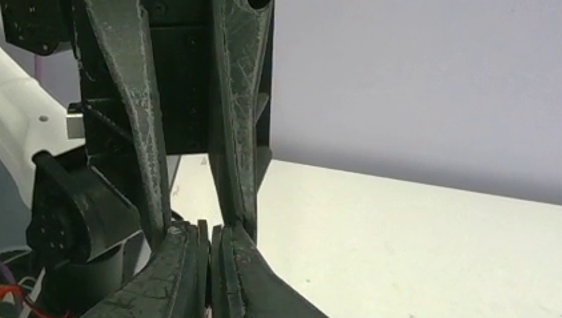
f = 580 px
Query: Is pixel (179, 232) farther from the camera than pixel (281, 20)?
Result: Nope.
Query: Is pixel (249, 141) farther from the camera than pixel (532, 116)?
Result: Nope.
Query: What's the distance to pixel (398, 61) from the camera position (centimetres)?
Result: 67cm.
